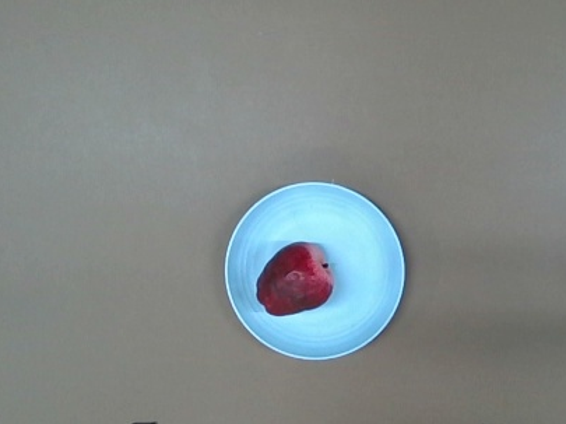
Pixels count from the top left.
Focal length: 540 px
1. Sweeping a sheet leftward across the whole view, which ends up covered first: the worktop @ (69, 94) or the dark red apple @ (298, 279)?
the dark red apple
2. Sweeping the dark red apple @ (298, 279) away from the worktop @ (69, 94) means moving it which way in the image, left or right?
right
